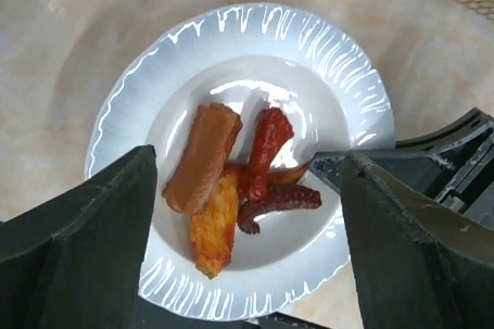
How big is the sideways gap from the hand to the plate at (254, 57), and which way? Report lengths in centimetres. Format: JSON Use signs: + is right. -> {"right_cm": 0.6}
How far ahead, along the approach direction, is the plate from the gripper fingers? Report lengths in centimetres. Format: JSON -> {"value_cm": 13.5}
